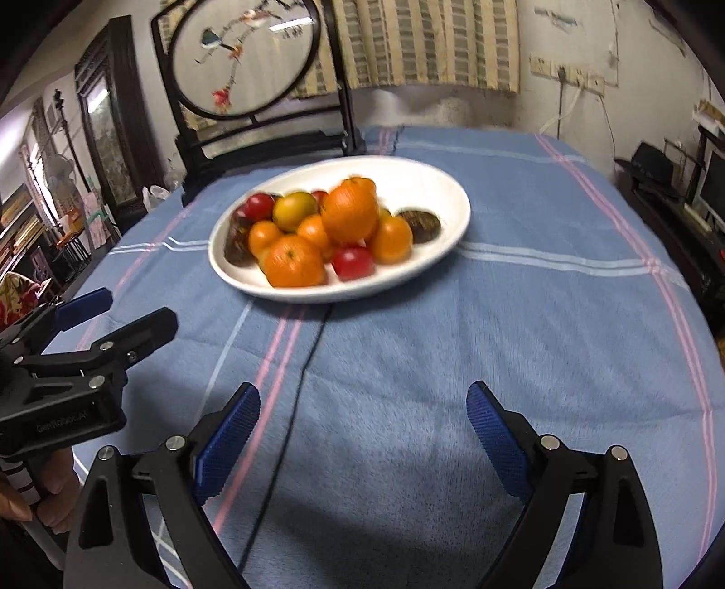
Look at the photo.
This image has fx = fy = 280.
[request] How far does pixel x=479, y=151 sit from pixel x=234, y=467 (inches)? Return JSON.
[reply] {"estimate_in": 21}
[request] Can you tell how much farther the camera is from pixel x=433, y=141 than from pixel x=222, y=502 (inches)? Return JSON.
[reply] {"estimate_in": 13}
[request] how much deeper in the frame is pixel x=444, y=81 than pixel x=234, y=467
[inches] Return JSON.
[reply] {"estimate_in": 23}
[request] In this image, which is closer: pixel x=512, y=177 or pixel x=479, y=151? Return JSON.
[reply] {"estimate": "pixel x=512, y=177"}
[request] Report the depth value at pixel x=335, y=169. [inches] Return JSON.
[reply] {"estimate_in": 13}
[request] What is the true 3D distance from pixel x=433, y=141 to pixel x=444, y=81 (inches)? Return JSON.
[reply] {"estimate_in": 22}
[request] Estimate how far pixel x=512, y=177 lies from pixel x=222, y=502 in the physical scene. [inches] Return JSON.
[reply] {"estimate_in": 19}
